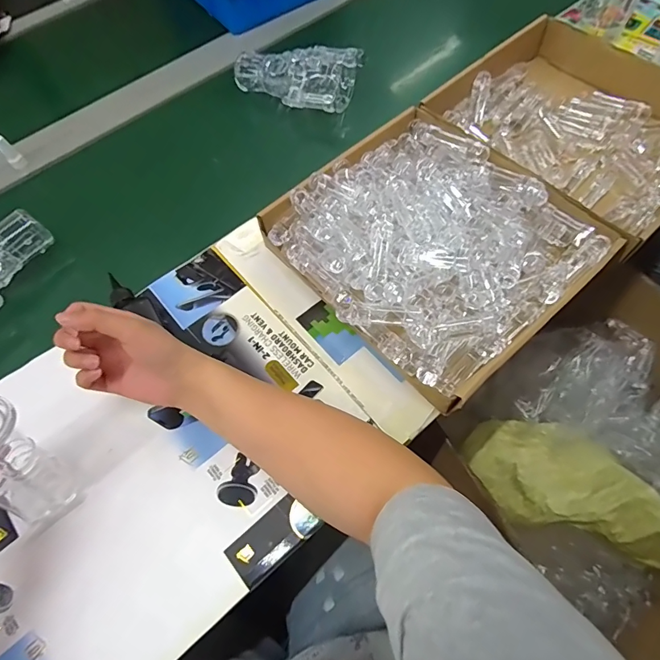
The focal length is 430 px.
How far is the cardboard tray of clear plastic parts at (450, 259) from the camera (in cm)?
47.8
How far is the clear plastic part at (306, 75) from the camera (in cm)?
64.7
